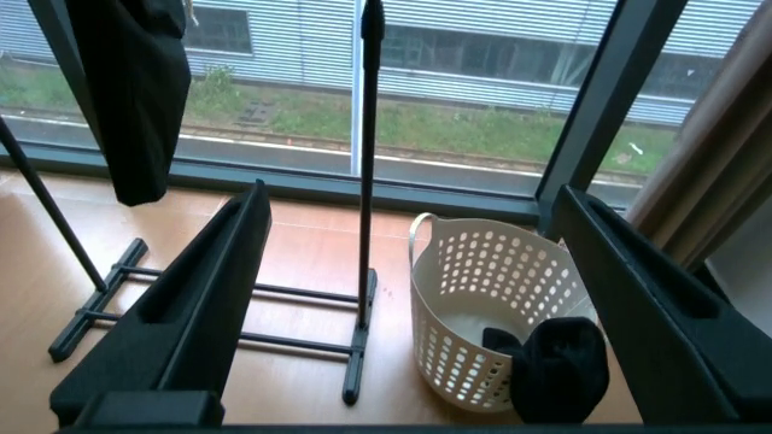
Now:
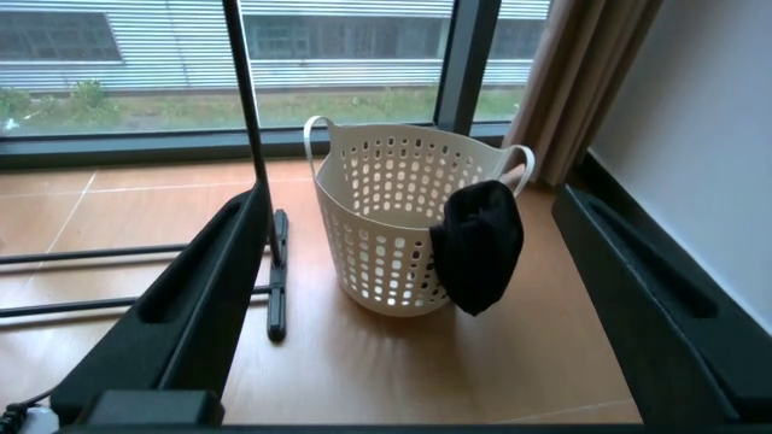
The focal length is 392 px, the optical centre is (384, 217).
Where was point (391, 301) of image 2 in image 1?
[460, 397]
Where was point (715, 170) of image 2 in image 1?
out of view
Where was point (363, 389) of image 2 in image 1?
out of view
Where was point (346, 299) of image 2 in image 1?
[418, 375]
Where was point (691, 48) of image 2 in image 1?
out of view
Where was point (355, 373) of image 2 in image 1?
out of view
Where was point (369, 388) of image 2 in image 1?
out of view
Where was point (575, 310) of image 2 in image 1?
out of view
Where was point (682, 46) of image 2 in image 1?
out of view
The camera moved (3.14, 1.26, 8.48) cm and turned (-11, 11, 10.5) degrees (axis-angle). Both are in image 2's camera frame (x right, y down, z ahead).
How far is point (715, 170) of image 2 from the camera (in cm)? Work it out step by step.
Same point in image 1: out of view, so can't triangulate
Depth ≈ 81.8 cm
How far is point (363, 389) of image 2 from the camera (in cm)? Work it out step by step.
Same point in image 1: out of view, so can't triangulate
Depth ≈ 70.9 cm
